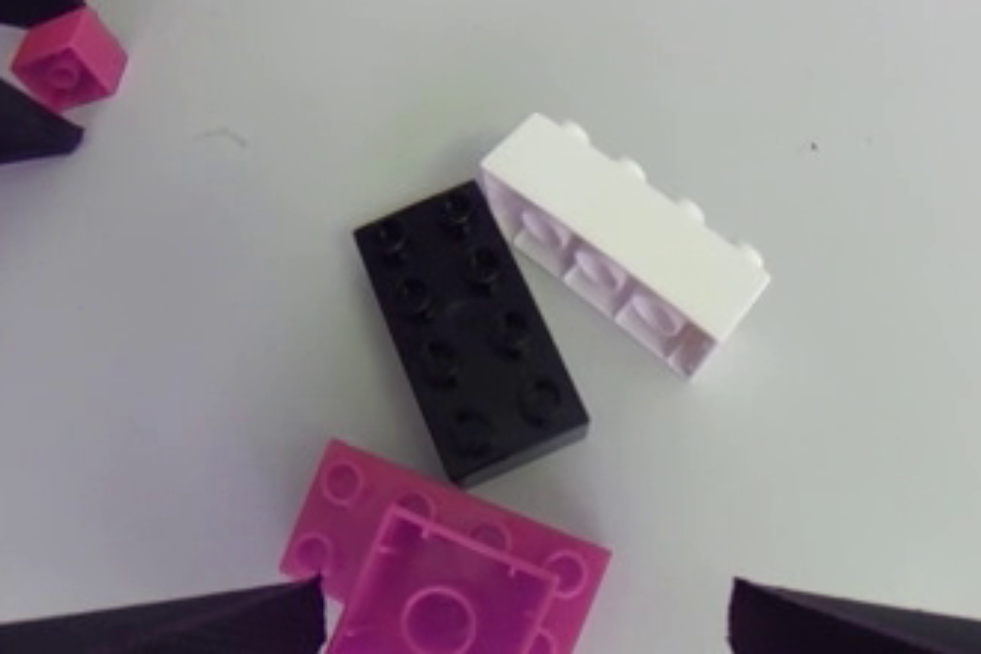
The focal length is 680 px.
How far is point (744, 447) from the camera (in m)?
0.155
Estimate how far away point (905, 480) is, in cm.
15.2
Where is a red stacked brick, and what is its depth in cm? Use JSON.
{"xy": [444, 584], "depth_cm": 11.2}
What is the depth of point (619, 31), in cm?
18.0
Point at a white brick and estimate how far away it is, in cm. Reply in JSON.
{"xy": [622, 239], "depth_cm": 13.3}
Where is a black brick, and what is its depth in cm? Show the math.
Position in the image: (474, 331)
Edges: (402, 362), (536, 305)
Span in pixels = sqrt((536 - 402)**2 + (362 - 305)**2) = 146 px
True span ~ 3.1 cm
Depth = focal length * true span / span in pixels = 680 * 3.1 / 146 = 14.4 cm
